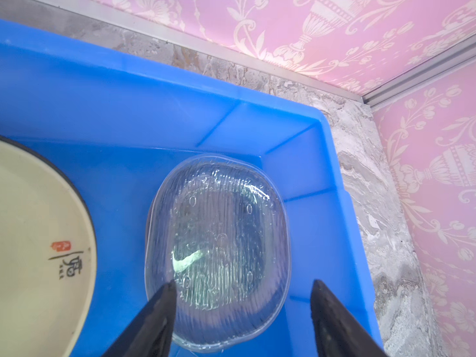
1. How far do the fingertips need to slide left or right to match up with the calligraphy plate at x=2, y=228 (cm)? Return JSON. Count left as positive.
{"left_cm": 13.5}
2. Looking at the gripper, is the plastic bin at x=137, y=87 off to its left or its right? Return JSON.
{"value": "left"}
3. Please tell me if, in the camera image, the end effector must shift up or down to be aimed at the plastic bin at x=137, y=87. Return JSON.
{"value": "up"}
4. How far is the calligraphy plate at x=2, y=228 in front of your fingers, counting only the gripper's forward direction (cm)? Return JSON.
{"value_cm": 3.6}
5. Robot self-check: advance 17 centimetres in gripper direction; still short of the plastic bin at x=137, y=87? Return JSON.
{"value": false}
